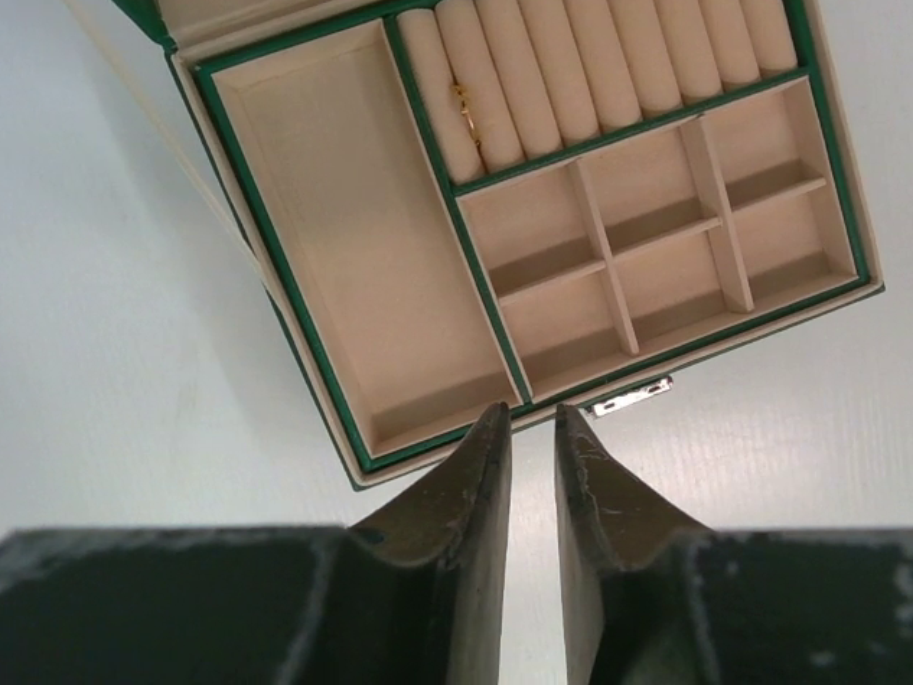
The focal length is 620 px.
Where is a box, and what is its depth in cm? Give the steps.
Pixel: (515, 260)
Edges: (244, 237), (821, 25)
Apparent size = √((821 − 244)² + (237 − 25)²) = 615 px
Real size ≈ 22.8 cm
Distance from the camera = focal length × real size / apparent size = 620 × 22.8 / 615 = 23.0 cm
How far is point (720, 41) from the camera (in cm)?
23.5
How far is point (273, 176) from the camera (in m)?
0.234
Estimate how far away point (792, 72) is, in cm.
23.6
